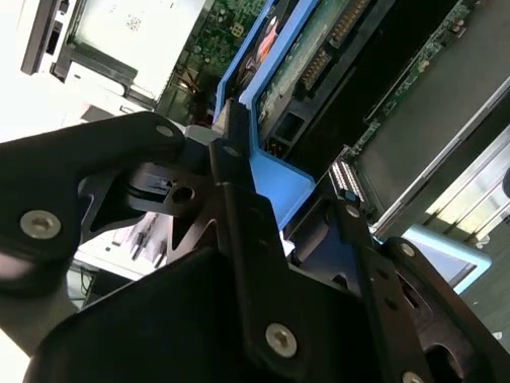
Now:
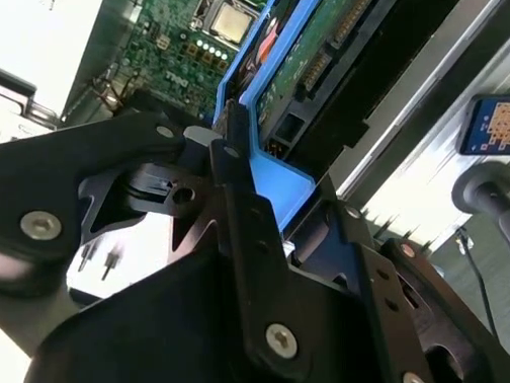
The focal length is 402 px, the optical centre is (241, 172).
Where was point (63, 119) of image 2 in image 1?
[158, 101]
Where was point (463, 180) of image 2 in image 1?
out of view
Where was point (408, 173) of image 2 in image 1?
hidden
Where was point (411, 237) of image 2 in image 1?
[459, 225]
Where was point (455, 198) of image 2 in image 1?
[507, 186]
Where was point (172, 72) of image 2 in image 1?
hidden
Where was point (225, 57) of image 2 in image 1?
hidden
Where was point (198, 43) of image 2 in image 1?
hidden
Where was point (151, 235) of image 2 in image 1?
hidden
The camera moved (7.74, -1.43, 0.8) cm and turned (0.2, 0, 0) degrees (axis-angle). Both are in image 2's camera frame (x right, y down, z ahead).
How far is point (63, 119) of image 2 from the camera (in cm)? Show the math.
Match in image 1: (158, 101)
Lens distortion: small
Corrected for the turn = (158, 101) rotated by (-0.2, 0, 0) degrees = (158, 102)
Disparity in x = 158 - 63 = 95 px
Pixels from centre = 158 - 241 = -83 px
Depth = (focal length * move right - pixels from centre * move ahead) / disparity = (402 * 7.74 - (-83) * 0.8) / 95 = (3111.48 - (-66.4)) / 95 = 3177.88 / 95 = 33.5 cm
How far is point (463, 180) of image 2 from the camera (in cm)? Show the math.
Match in image 1: out of view, so can't triangulate
Depth: about 53.4 cm
